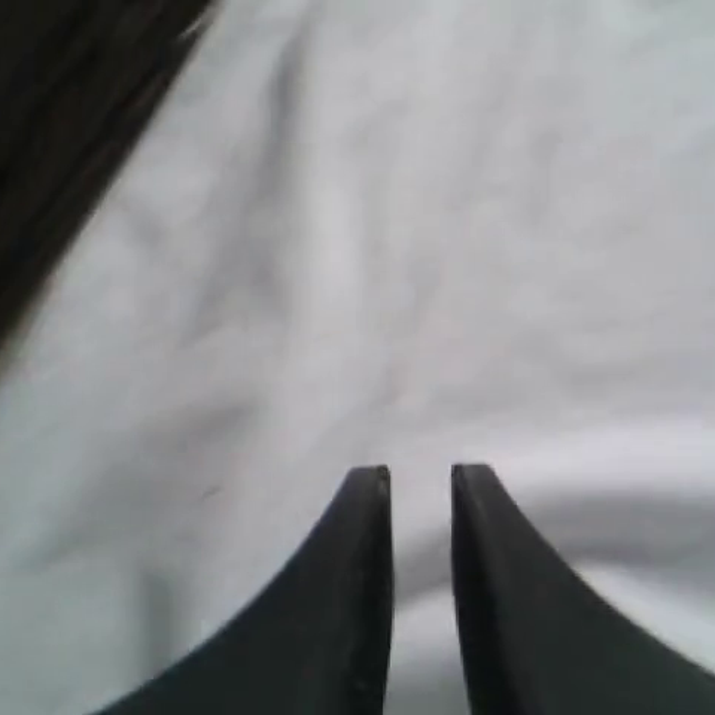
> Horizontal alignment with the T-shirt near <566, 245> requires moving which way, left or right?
Right
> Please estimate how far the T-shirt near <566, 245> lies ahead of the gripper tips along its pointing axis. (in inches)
5.0 in
